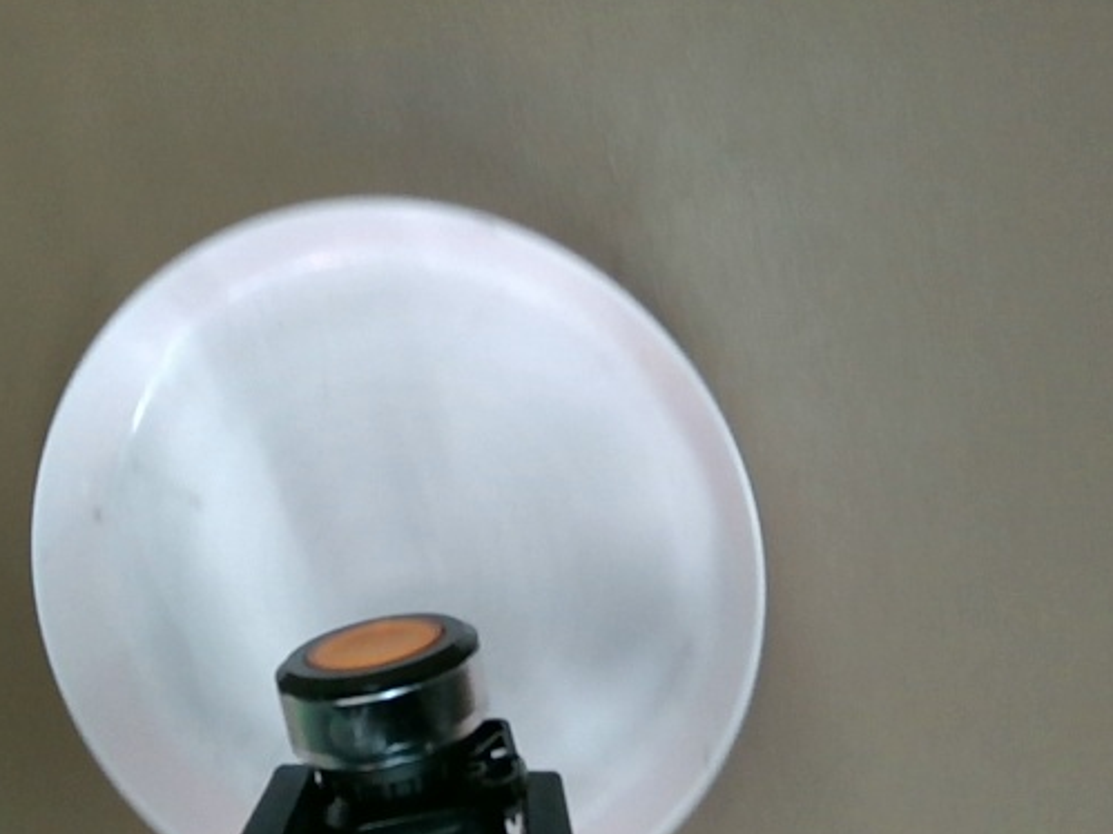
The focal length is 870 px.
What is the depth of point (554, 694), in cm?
22.0
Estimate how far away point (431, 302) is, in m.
0.207
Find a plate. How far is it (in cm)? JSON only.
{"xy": [364, 409], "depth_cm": 21.6}
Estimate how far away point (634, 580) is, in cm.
21.1
